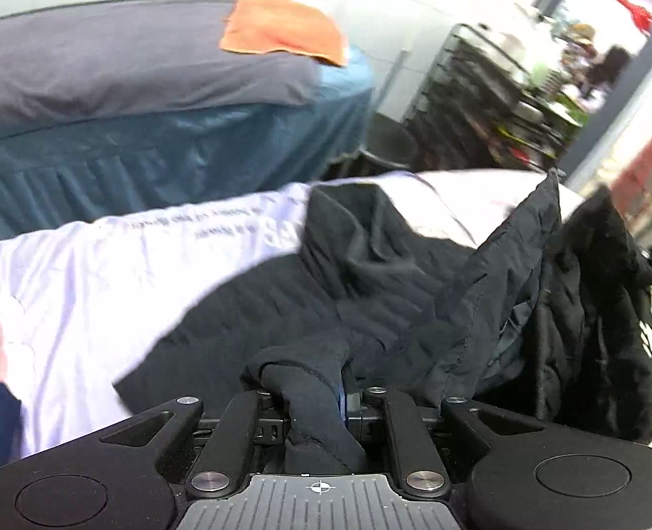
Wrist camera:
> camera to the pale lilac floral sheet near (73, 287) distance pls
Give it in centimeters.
32.2 centimeters
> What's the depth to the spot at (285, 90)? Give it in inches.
25.9 inches
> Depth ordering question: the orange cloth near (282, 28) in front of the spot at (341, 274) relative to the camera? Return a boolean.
false
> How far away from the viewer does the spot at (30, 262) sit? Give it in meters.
0.318 meters
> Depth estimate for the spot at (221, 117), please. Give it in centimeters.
66.6 centimeters
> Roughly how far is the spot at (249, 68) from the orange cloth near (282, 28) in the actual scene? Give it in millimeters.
186 millimeters
